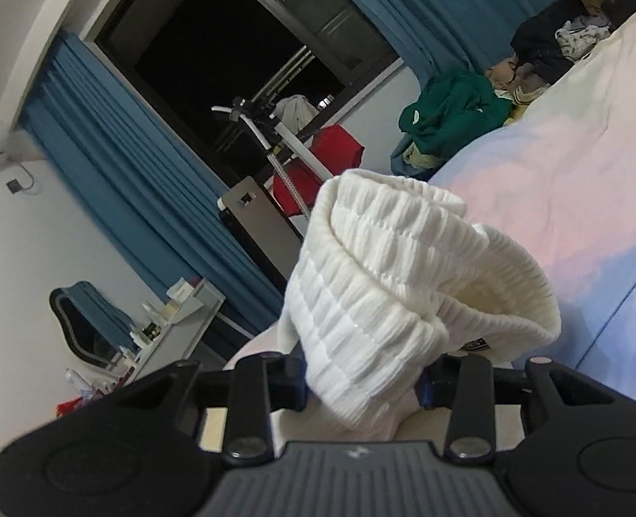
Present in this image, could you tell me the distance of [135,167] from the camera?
1983mm

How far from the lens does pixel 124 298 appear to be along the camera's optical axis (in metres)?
2.060

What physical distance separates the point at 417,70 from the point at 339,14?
0.525 m

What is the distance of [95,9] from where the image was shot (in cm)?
163.2

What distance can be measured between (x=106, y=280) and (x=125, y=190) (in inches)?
21.02

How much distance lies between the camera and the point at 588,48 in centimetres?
95.5

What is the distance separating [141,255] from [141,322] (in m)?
0.419

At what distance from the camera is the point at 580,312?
0.825 ft

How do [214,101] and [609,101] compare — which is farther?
[214,101]

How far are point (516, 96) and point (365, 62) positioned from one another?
2.743 feet

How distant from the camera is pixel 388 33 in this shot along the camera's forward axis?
1459mm

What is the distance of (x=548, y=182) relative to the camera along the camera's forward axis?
40.1 centimetres

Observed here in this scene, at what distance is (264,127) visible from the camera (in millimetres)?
1256

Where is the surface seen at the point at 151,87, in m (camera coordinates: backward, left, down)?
(-2.043, 1.048, -1.029)

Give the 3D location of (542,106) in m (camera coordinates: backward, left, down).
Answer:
(-0.532, -0.373, -0.258)

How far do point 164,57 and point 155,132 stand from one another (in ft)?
1.747

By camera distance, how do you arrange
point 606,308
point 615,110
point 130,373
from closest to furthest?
point 606,308 → point 615,110 → point 130,373

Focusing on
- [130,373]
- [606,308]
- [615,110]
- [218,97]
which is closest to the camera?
[606,308]

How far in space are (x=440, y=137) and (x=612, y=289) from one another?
3.647 feet

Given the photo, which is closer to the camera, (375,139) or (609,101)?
(609,101)

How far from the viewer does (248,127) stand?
1.299 m

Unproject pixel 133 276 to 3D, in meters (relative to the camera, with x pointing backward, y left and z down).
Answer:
(-2.208, 1.158, 0.117)

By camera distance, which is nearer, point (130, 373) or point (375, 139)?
point (130, 373)
